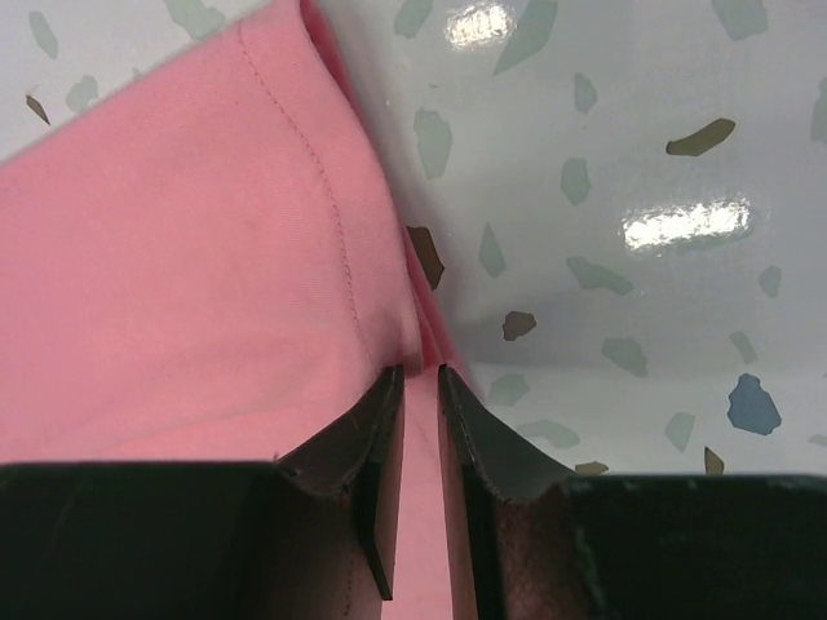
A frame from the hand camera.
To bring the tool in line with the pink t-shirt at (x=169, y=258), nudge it left.
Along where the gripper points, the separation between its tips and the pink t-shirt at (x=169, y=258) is 0.038 m.
